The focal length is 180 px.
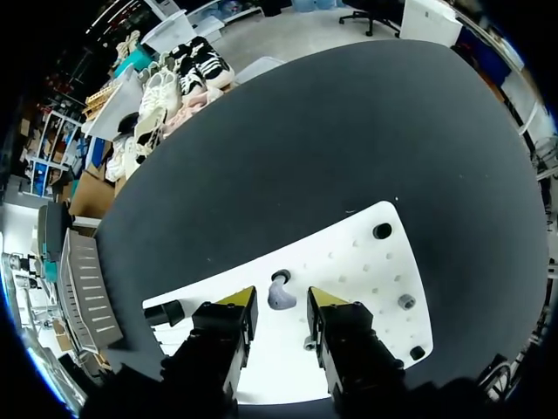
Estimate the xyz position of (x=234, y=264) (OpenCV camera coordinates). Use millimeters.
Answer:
(-43, 39, 154)

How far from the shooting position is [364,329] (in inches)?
2.52

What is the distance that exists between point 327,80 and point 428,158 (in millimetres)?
130

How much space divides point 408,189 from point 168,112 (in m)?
0.713

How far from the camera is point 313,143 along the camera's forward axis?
0.489 ft

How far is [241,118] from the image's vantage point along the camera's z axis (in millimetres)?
170

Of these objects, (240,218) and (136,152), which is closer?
(240,218)

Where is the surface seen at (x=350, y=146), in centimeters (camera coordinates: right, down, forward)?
(5.8, -6.2, 14.1)

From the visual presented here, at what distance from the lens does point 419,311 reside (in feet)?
0.348

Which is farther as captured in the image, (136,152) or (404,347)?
(136,152)

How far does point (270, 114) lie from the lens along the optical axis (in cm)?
16.2

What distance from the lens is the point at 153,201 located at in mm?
189

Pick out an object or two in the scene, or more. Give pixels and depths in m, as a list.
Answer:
- single lavender earbud (282, 293): 0.101 m

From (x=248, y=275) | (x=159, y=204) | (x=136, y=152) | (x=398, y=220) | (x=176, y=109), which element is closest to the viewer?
(x=398, y=220)

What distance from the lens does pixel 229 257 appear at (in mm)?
155

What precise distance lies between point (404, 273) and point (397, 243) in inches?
0.99

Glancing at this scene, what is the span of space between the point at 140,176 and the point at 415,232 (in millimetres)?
332

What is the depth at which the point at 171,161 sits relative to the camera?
188 mm
